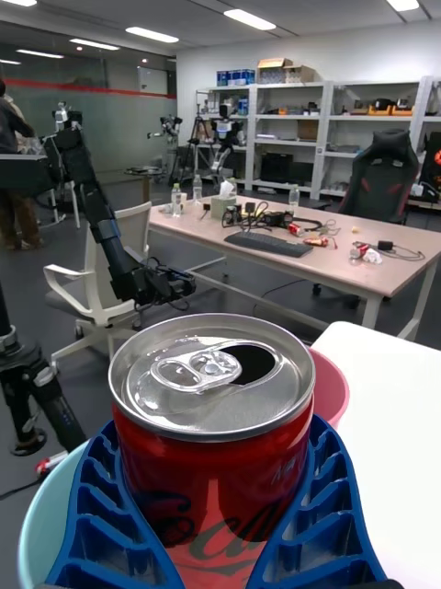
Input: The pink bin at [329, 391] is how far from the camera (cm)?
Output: 41.3
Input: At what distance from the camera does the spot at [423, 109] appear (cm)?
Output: 539.7
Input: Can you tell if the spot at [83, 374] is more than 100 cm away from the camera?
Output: yep
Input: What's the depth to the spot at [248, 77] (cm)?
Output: 678.1
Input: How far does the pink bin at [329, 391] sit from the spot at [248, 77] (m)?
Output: 7.665
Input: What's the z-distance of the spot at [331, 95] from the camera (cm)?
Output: 610.6
